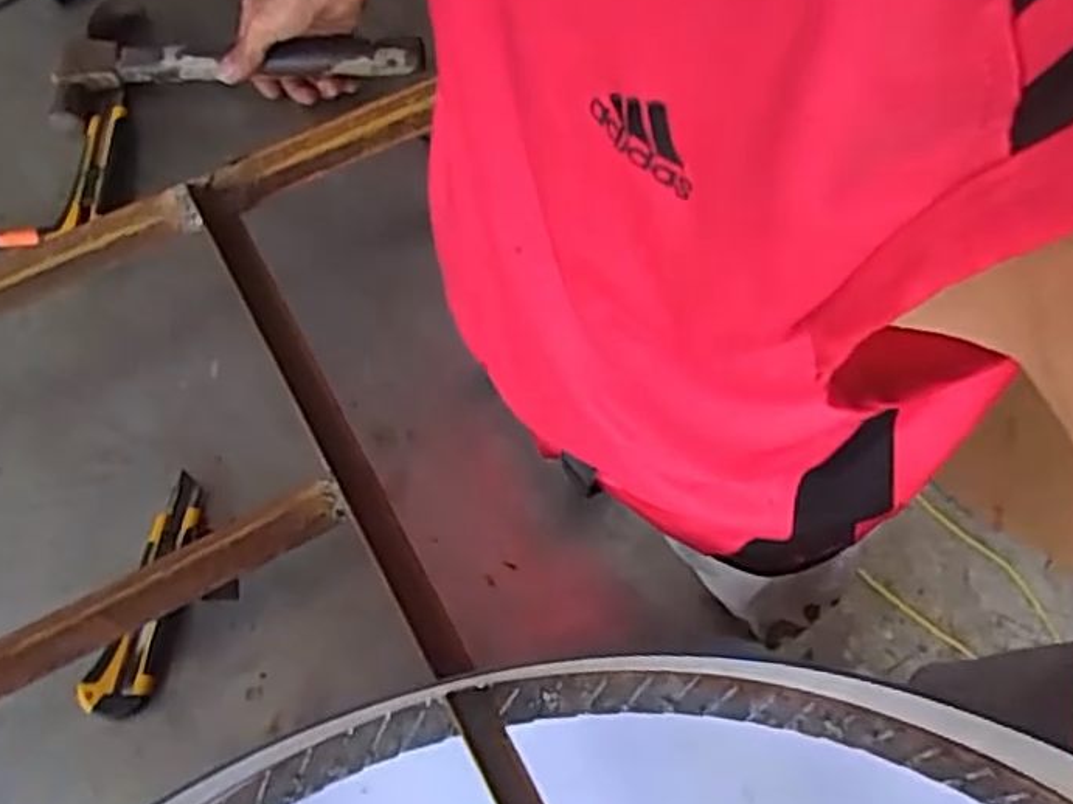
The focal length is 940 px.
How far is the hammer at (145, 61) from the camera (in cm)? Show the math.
Opposite edges: (55, 86), (423, 42)
True size parallel to the image plane ≈ 29.6 cm
Size in pixels = √((423 − 55)² + (86 − 42)²) = 371 px
Distance = focal length × true size / size in pixels = 940 × 29.6 / 371 = 75.0 cm
